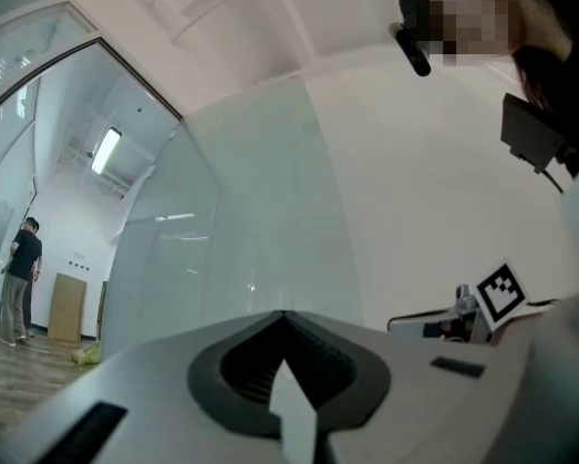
Q: Tell me the distance between the surface at 357,309 and the surface at 233,110. Answer in millimeters. Leave out the unit.
A: 1014
Q: From the surface at 335,220, how far is the surface at 279,285, in millimeters? Leave out the unit.
A: 178
Q: How far is the surface at 171,323 away from the surface at 274,114, in millimeters? Leave out the unit.
A: 811
Q: What is the distance between the camera and the surface at 274,114, in millimeters? Leave out the unit.
A: 605
Q: Give me the range from the camera to the surface at 319,244. Answer in millimeters. Leave out the unit.
A: 339
